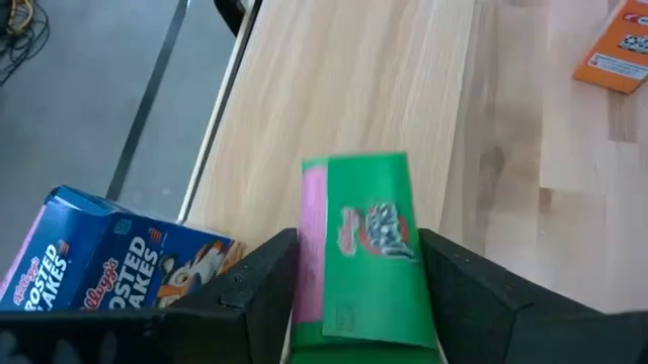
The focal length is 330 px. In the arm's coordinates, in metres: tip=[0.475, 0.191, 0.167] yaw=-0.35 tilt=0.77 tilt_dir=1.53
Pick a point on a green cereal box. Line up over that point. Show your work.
Green cereal box: pixel (367, 249)
Where the gripper would land: (357, 241)
Offset right in the image ≈ 0.006 m
Offset up in the image ≈ -0.005 m
Image right, in the arm's axes = (cos(yaw), sin(yaw)) = (cos(-0.35), sin(-0.35)) = (0.939, -0.343)
Image up, in the arm's axes = (-sin(yaw), cos(yaw)) = (0.343, 0.939)
Move = offset right × image right + offset up × image up = 0.006 × (0.939, -0.343) + (-0.005) × (0.343, 0.939) = (0.004, -0.007) m
New position = tip + move = (0.475, 0.191) + (0.004, -0.007) = (0.479, 0.184) m
Length of the move = √(0.004² + (-0.007)²) = 0.008 m
Lined up before moving (within 0.02 m)? 0.008 < 0.02, so yes
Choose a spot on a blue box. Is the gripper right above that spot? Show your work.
Blue box: pixel (96, 273)
Where the gripper would land: (357, 241)
Offset right in the image ≈ -0.114 m
Offset up in the image ≈ -0.006 m
Image right, in the arm's axes = (cos(yaw), sin(yaw)) = (cos(-0.35), sin(-0.35)) = (0.939, -0.343)
Image up, in the arm's axes = (-sin(yaw), cos(yaw)) = (0.343, 0.939)
Move = offset right × image right + offset up × image up = -0.114 × (0.939, -0.343) + (-0.006) × (0.343, 0.939) = (-0.109, 0.033) m
New position = tip + move = (0.475, 0.191) + (-0.109, 0.033) = (0.366, 0.224) m
Length of the move = √((-0.109)² + 0.033²) = 0.114 m
Lined up (within 0.02 m)? 0.114 ≥ 0.02, so no
